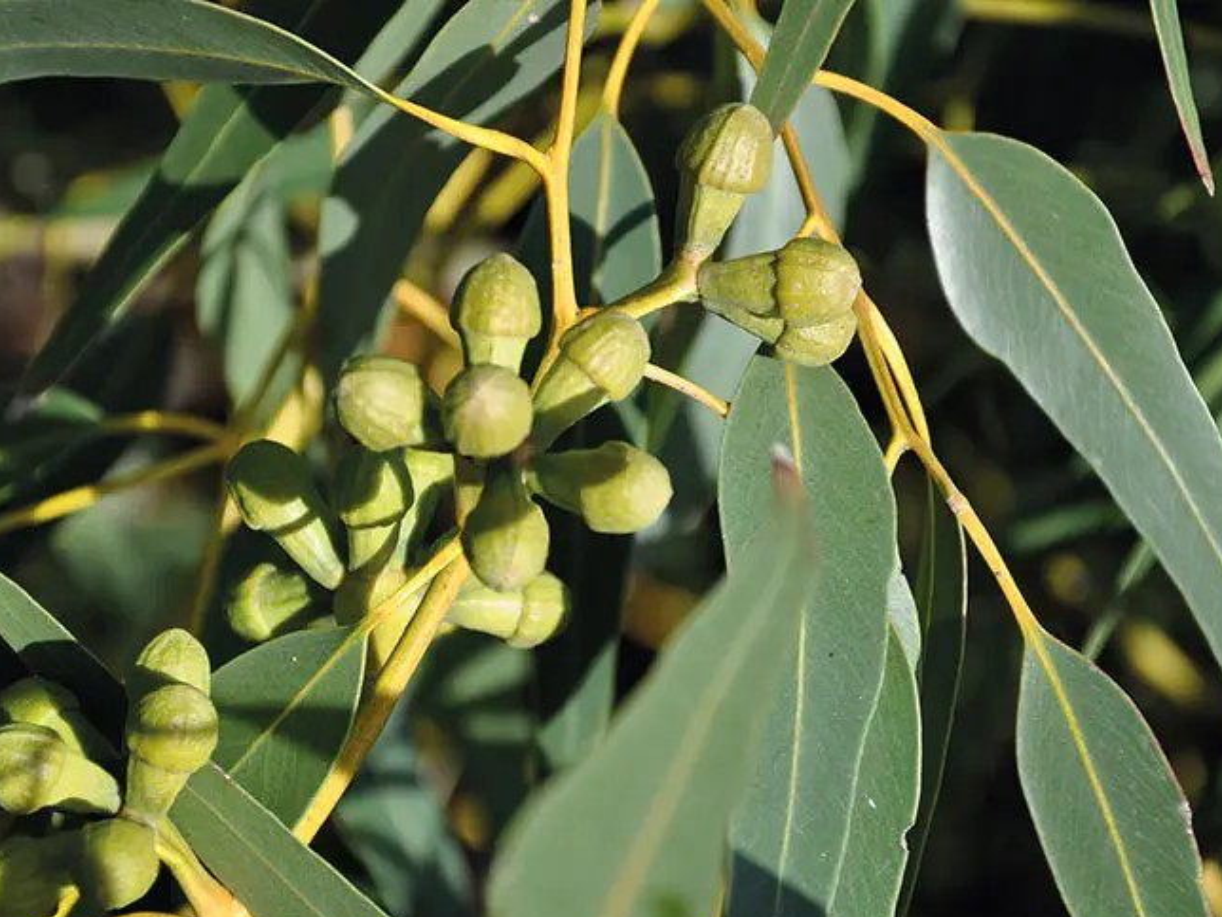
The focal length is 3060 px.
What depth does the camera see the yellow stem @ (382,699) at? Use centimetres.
38.7 cm
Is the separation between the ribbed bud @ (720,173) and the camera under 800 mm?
yes
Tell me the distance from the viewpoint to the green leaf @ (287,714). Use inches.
15.8 in
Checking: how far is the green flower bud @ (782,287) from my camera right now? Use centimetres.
38.6 cm
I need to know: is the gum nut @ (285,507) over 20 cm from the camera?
yes
